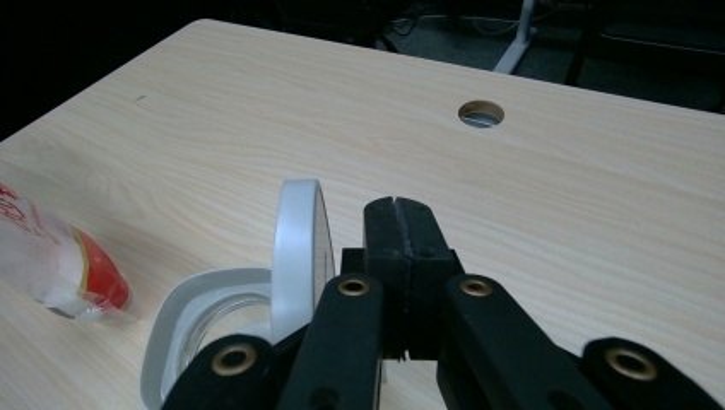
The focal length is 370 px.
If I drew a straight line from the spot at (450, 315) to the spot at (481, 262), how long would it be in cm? 24.5
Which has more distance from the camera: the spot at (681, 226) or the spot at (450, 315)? spot at (681, 226)
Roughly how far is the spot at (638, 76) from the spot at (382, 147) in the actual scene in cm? 146.9
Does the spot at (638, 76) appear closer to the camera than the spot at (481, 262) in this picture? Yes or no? No.
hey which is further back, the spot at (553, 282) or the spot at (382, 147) spot at (382, 147)
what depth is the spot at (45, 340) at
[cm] 30.1
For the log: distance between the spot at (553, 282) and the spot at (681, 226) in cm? 12.3
